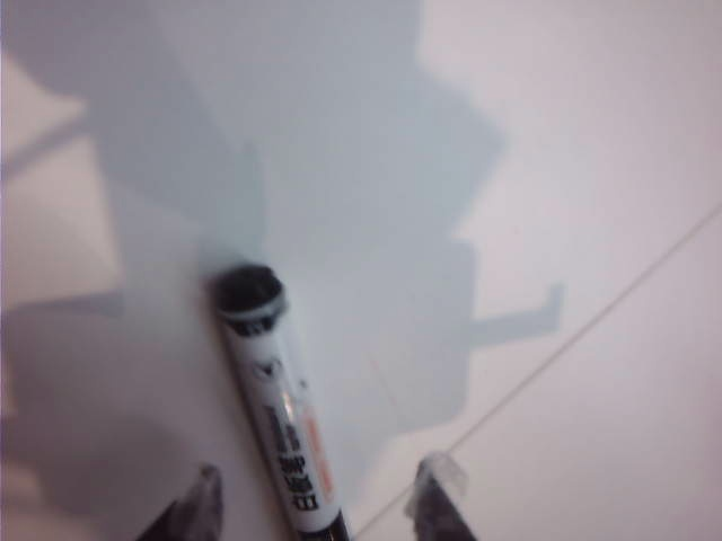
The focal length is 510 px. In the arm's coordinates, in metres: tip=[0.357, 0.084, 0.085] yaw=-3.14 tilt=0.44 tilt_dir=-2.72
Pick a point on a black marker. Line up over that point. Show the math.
Black marker: at (252, 304)
Where the gripper would land: (273, 364)
Error right in the image ≈ -0.004 m
Error up in the image ≈ 0.017 m
Image right, in the arm's axes = (cos(yaw), sin(yaw)) = (cos(-3.14), sin(-3.14)) = (-1.000, -0.002)
Image up, in the arm's axes = (-sin(yaw), cos(yaw)) = (0.002, -1.000)
Move = error right · image right + error up · image up = -0.004 · (-1.000, -0.002) + 0.017 · (0.002, -1.000) = (0.004, -0.017) m
Target = tip + move = (0.357, 0.084) + (0.004, -0.017) = (0.361, 0.067) m
Distance to move = √(0.004² + (-0.017)²) = 0.017 m
Lined up before moving (within 0.02 m)? 0.017 < 0.02, so yes
